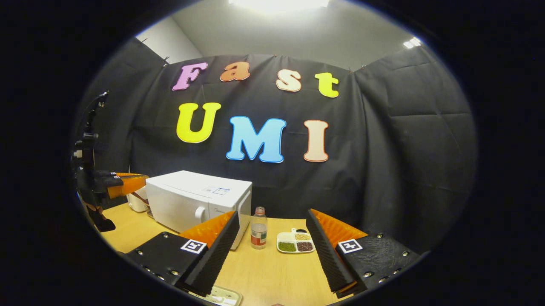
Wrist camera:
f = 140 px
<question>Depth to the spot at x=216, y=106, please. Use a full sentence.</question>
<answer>The camera sees the spot at x=216, y=106 at a depth of 0.827 metres.</answer>
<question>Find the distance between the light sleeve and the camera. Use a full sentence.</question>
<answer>I can't answer that: there isn't a light sleeve in the photo.</answer>
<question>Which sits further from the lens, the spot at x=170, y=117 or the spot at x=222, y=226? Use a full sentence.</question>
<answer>Comparing the spot at x=170, y=117 and the spot at x=222, y=226, the more distant object is the spot at x=170, y=117.</answer>
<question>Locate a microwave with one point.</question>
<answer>x=191, y=202</answer>
